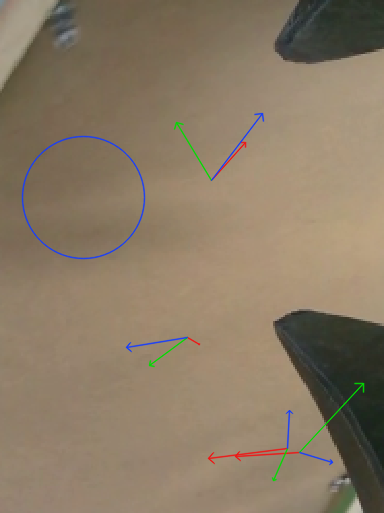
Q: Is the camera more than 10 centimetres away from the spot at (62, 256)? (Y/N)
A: Y.
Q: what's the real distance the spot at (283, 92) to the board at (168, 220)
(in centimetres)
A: 8.5 centimetres.
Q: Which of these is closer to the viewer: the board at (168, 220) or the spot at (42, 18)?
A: The spot at (42, 18).
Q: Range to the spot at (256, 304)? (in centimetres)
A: 28.6 centimetres.
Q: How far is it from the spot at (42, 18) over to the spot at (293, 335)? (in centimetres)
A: 16.7 centimetres.
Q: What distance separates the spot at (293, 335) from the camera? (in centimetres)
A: 13.1 centimetres.
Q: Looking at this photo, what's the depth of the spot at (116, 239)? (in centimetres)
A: 24.5 centimetres.
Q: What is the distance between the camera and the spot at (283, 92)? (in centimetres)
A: 24.6 centimetres.
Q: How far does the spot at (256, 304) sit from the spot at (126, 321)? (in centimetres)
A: 7.1 centimetres.
